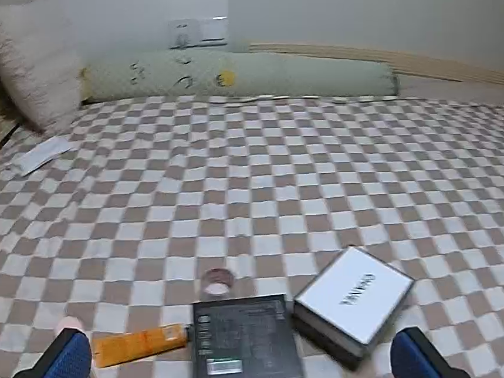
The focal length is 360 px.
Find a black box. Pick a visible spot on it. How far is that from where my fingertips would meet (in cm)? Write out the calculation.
Where the fingertips would meet: pixel (236, 322), depth ≈ 13.1 cm
Black box: pixel (246, 357), depth ≈ 32.1 cm
Forward = object depth - fingertip depth = 32.1 - 13.1 = 19.0 cm
Right of the fingertips ≈ 0.8 cm
Down from the fingertips ≈ 8.5 cm
Distance = sqrt(forward^2 + right^2 + down^2) = sqrt(19.0^2 + 0.8^2 + 8.5^2) = 20.8 cm
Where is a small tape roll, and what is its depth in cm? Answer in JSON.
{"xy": [216, 282], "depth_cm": 41.3}
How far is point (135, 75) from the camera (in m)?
0.857
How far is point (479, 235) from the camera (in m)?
0.491
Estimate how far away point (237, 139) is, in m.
0.726
